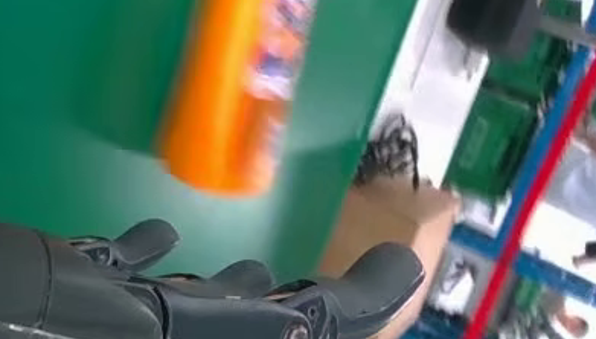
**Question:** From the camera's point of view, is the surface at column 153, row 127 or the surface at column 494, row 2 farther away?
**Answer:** the surface at column 494, row 2

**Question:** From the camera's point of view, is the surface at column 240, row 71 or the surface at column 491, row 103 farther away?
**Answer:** the surface at column 491, row 103

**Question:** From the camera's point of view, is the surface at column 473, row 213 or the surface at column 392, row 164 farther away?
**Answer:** the surface at column 473, row 213

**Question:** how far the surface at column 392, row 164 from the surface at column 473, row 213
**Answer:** 186.3cm

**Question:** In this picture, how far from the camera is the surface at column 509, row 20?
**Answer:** 95.1cm

